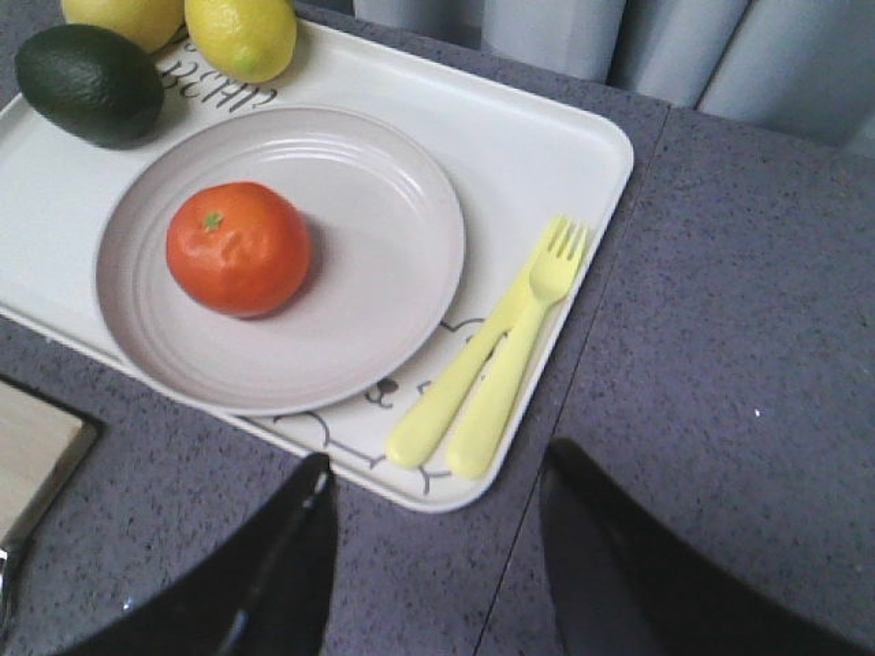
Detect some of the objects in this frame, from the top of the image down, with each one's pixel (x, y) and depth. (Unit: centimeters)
1. yellow lemon: [253, 41], 40.6 cm
2. dark green avocado: [95, 84], 38.0 cm
3. white tray: [514, 160], 41.7 cm
4. light pink plate: [386, 222], 39.8 cm
5. red tomato: [239, 249], 32.3 cm
6. yellow knife: [421, 429], 33.0 cm
7. yellow fork: [475, 440], 32.6 cm
8. beige rectangular object: [41, 443], 32.4 cm

